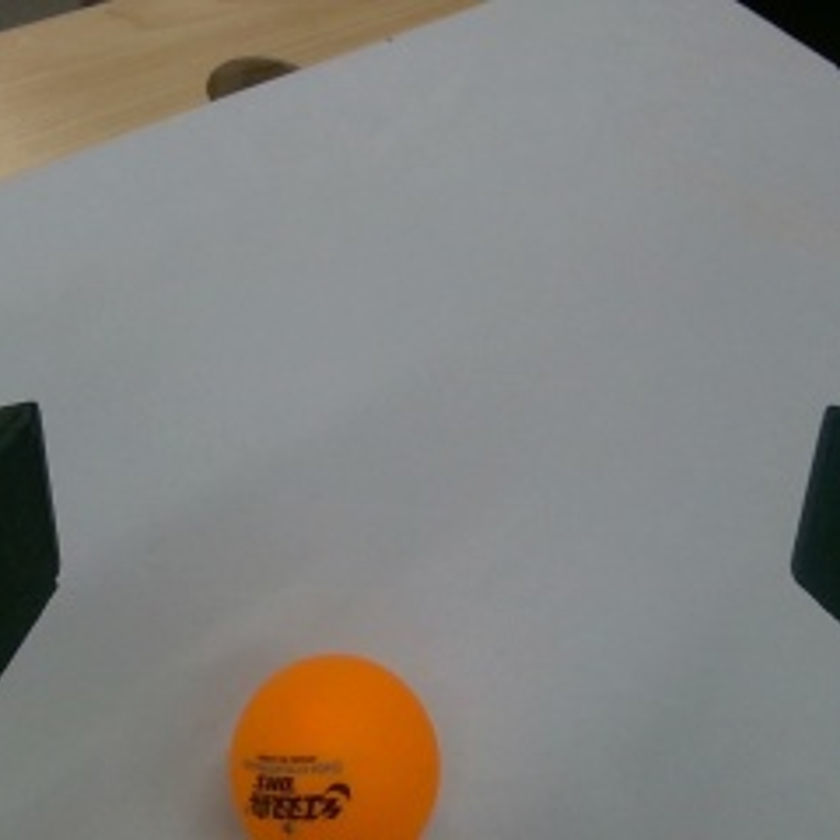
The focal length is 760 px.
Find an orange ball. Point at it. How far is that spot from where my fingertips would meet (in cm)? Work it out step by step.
Where the fingertips would meet: pixel (412, 463), depth: about 11.2 cm
Orange ball: pixel (334, 757), depth: about 12.9 cm
Forward = object depth - fingertip depth = 12.9 - 11.2 = 1.7 cm
Right of the fingertips: about -1.2 cm
Down from the fingertips: about 5.1 cm
Distance = sqrt(forward^2 + right^2 + down^2) = sqrt(1.7^2 + (-1.2)^2 + 5.1^2) = 5.5 cm
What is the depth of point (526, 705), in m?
0.18
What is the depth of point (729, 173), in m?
0.31
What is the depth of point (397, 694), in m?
0.14
